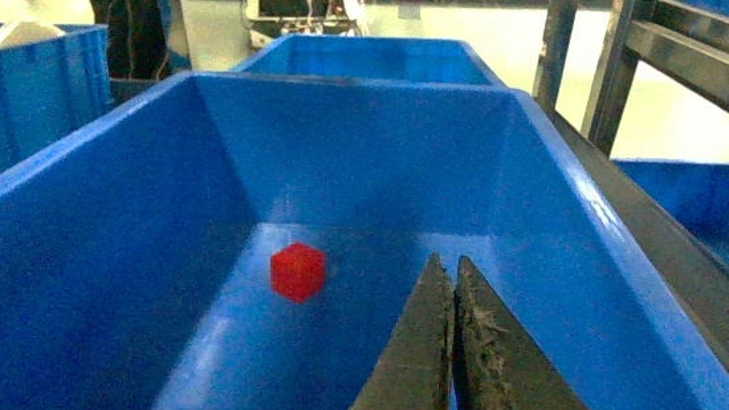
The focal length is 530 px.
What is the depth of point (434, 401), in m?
0.067
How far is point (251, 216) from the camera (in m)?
0.592
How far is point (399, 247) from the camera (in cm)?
56.2
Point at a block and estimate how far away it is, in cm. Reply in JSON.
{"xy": [296, 271], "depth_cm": 46.5}
